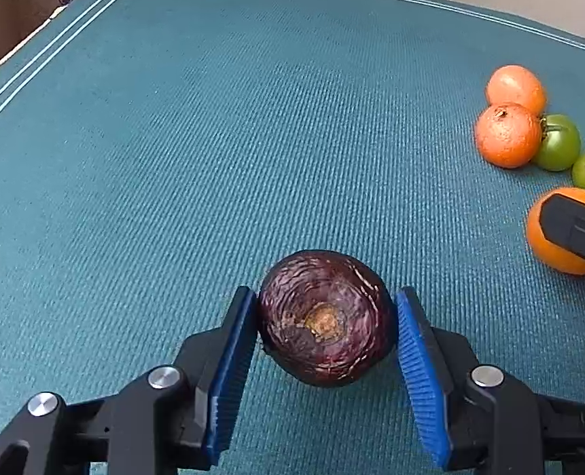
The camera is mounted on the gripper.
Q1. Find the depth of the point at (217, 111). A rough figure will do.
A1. 23 cm

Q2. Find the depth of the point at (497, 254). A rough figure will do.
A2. 18 cm

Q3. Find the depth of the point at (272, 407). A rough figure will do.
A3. 14 cm

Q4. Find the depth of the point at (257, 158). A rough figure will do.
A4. 21 cm

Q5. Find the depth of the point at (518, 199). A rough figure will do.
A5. 21 cm

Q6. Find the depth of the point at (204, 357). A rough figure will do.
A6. 9 cm

